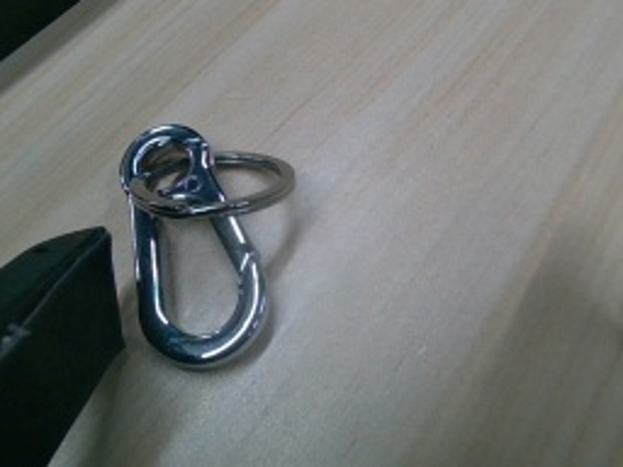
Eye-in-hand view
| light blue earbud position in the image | no light blue earbud in this image |
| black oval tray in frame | false |
